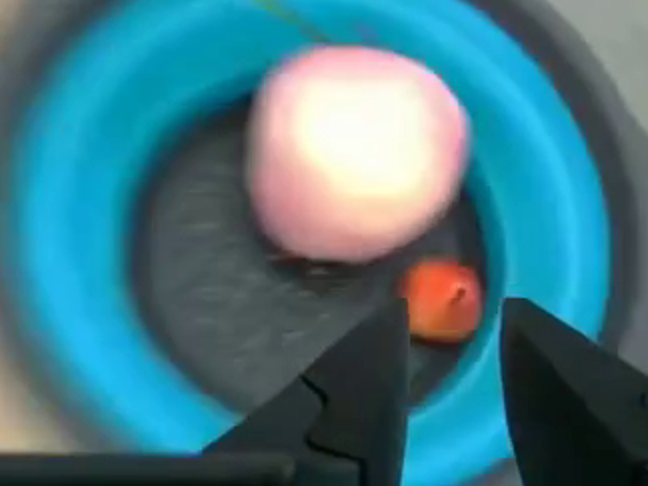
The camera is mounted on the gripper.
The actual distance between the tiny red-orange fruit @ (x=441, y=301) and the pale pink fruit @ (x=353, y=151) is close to 6.3 centimeters.
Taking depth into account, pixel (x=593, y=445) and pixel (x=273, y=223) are 17.3 centimeters apart.
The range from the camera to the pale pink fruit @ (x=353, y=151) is 20.2 centimeters.
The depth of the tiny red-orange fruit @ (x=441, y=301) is 22.6 centimeters.
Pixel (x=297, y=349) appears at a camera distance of 23.7 centimeters.
